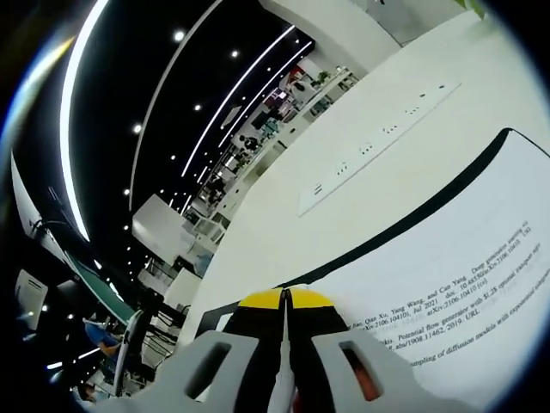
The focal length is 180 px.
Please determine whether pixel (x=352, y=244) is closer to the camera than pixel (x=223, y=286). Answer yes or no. yes
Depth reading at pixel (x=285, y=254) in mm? 211 mm
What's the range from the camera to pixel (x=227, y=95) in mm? 4153 mm
